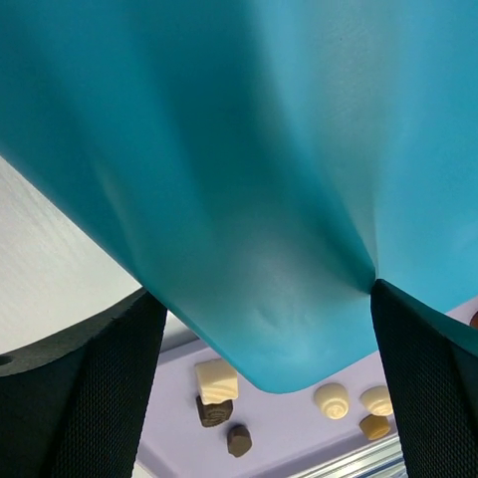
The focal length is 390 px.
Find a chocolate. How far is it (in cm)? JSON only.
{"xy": [215, 413], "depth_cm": 25.4}
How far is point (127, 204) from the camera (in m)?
0.100
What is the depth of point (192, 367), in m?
0.245
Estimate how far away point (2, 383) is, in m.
0.058
